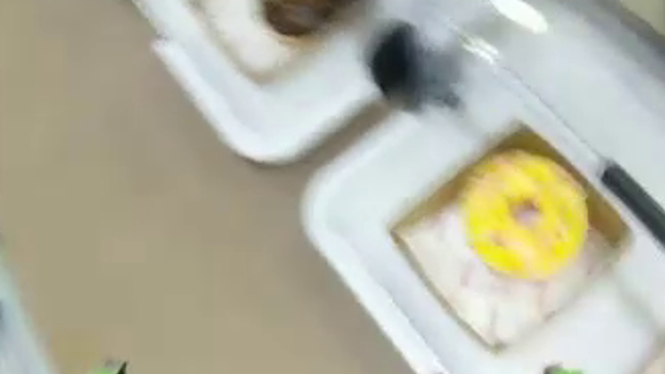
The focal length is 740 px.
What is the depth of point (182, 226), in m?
0.641
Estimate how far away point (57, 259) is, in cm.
65.9
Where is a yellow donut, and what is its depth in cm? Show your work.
Position in the image: (523, 204)
Edges: (464, 215), (586, 215)
Apparent size = 586 - 464 = 122 px
True size ≈ 9.4 cm
Depth = focal length · true size / apparent size = 740 · 9.4 / 122 = 57.0 cm
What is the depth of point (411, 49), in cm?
55.7
